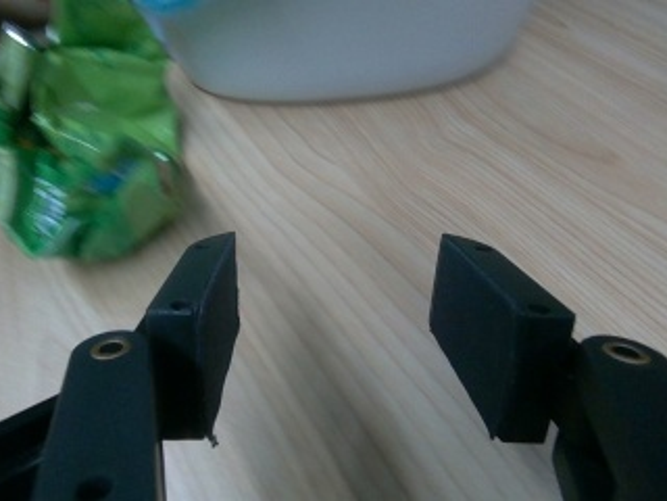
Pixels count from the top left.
Prompt: Camera distance of the surface at [367, 479]? Use a full sentence.
Response: The estimated depth of the surface at [367, 479] from the camera is 5.2 inches.

Prompt: depth from camera for the wrapper near [73, 157]
Tell me briefly.
Response: The depth of the wrapper near [73, 157] is 5.9 inches.

Prompt: Between the wrapper near [73, 157] and the surface at [661, 337], how far is it? Use a full sentence.
Response: Measured point to point, the surface at [661, 337] and the wrapper near [73, 157] are 8.1 inches apart.

Prompt: camera-to-surface at [636, 216] minus camera-to-surface at [636, 332]? Use a full sentence.
Response: How much farther the surface at [636, 216] is than the surface at [636, 332] from the camera: 1.0 inches.

